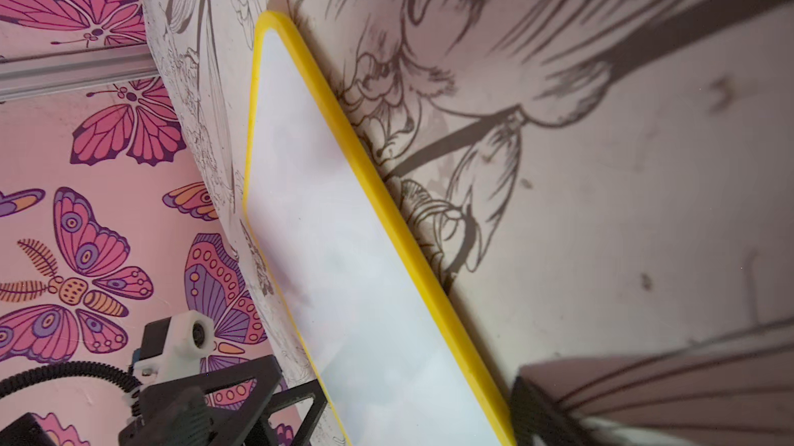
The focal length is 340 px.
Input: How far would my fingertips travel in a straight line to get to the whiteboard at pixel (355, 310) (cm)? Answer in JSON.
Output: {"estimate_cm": 7.7}
